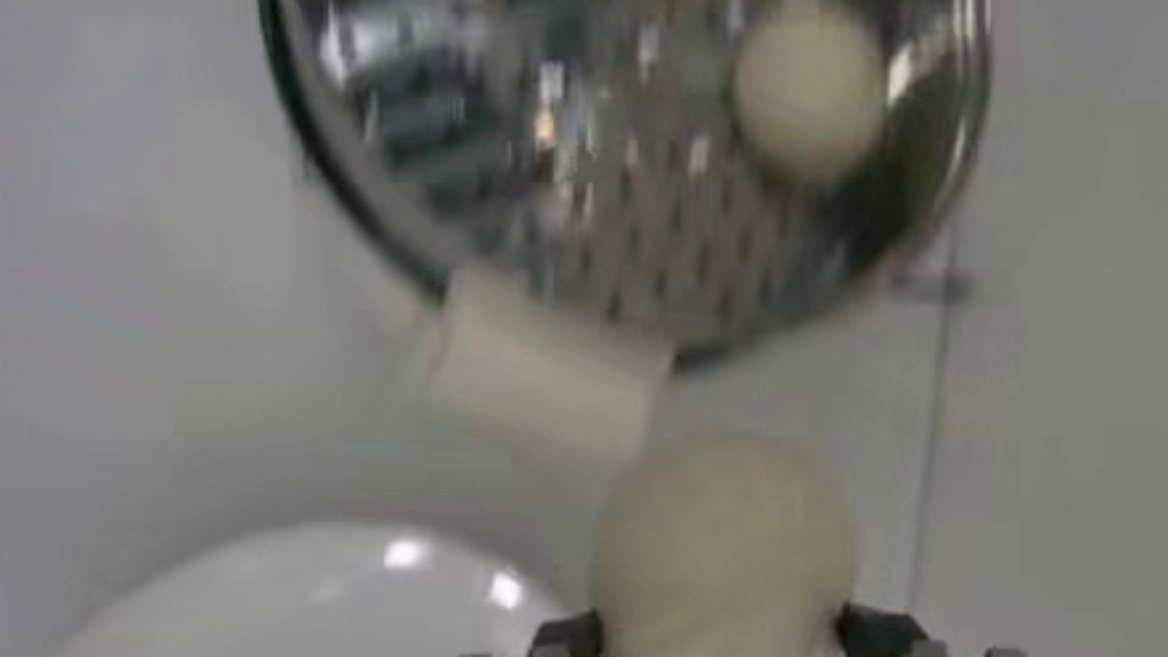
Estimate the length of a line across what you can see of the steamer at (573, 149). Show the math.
True size ≈ 28.0 cm
Opposite edges: (305, 149), (978, 149)
Size in pixels = 978 - 305 = 673 px
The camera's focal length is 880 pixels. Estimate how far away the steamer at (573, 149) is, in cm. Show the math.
Distance from the camera = focal length * true size / size in pixels = 880 * 28.0 / 673 = 36.6 cm
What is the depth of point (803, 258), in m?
0.418
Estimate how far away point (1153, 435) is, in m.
0.669
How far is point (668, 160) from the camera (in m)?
0.397
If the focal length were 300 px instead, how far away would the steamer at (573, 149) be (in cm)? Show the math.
Distance from the camera = focal length * true size / size in pixels = 300 * 28.0 / 673 = 12.5 cm
